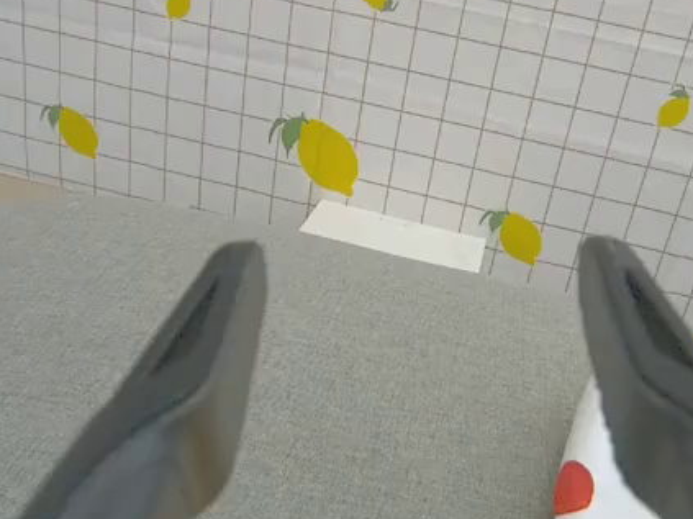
Operator: what is distance of point <510, 480> to the camera
(Unit: inches) Digits only.
Robot: 12.6
Operator: Can you tell me whether point <649, 326> or point <375, 434> is closer to the camera?
Robot: point <649, 326>
Operator: Compute the depth of point <548, 254> in camera coordinates. (Unit: inches) Digits only.
Robot: 38.4
Operator: Give me the depth of point <394, 38>. (Unit: inches) Digits only.
Robot: 35.4
Operator: Which one is more distant from the lens: point <94, 164> or point <459, 508>?
Robot: point <94, 164>
